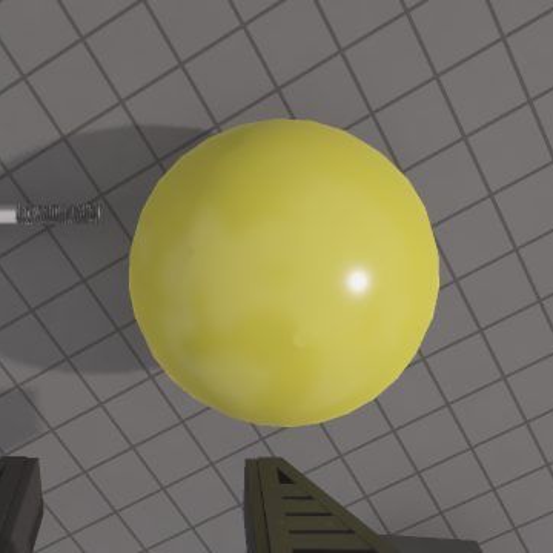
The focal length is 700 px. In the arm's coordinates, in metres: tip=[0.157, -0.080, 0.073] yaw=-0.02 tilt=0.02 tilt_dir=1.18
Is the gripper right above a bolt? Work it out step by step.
Bolt: at (22, 214)
Spot straight below the gripper: (154, 361)
Gap right in the image ≈ -0.030 m
Gap up in the image ≈ 0.043 m
Image right, in the arm's axes = (cos(yaw), sin(yaw)) = (cos(-0.02), sin(-0.02)) = (1.000, -0.020)
Image up, in the arm's axes = (-sin(yaw), cos(yaw)) = (0.020, 1.000)
Move = gap right · image right + gap up · image up = -0.030 · (1.000, -0.020) + 0.043 · (0.020, 1.000) = (-0.029, 0.044) m
Target = tip + move = (0.157, -0.080) + (-0.029, 0.044) = (0.128, -0.036) m
Distance to move = √((-0.029)² + 0.044²) = 0.053 m
Lined up (within 0.02 m)? 0.053 ≥ 0.02, so no
